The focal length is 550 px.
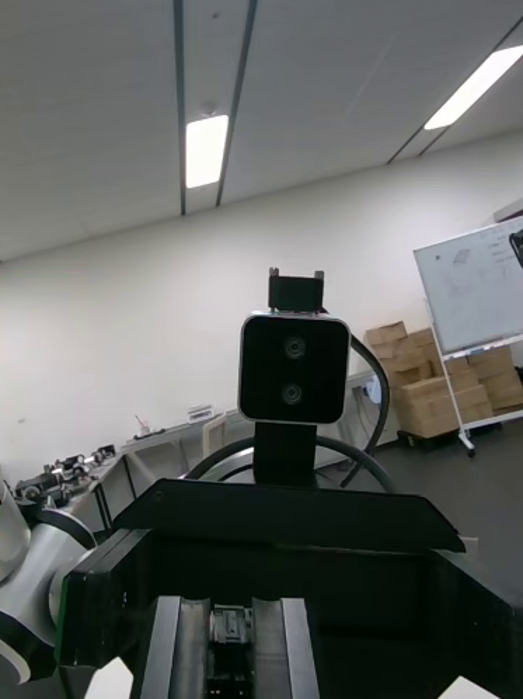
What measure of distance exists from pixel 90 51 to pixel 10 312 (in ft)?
9.50

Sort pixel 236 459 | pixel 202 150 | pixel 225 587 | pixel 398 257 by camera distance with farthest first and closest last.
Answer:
pixel 398 257 → pixel 202 150 → pixel 236 459 → pixel 225 587

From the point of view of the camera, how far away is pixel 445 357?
14.393ft

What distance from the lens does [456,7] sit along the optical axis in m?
2.89

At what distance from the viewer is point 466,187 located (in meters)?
5.19

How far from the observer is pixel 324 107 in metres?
3.63

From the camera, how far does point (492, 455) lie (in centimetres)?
410.2

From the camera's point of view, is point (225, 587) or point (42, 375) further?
point (42, 375)

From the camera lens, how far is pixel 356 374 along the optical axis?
4991mm

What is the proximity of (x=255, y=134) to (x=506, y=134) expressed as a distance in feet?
9.35

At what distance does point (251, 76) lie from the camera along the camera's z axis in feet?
9.86

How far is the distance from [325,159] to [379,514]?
15.445ft

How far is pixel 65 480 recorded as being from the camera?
10.679 feet

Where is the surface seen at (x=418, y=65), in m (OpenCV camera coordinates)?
(0.967, -1.754, 3.410)

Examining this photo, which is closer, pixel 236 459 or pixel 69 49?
pixel 236 459

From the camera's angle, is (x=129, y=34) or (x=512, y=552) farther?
(x=512, y=552)

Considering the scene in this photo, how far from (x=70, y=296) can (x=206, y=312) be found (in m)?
1.20

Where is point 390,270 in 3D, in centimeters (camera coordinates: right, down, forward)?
(116.1, -71.7, 503.0)

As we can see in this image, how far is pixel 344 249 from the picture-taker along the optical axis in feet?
16.46

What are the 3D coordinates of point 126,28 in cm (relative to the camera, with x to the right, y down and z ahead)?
(-57.2, -136.4, 229.4)

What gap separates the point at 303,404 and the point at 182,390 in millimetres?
4579

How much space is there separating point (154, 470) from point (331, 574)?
179.82 inches

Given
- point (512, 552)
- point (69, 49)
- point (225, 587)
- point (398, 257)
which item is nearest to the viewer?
point (225, 587)
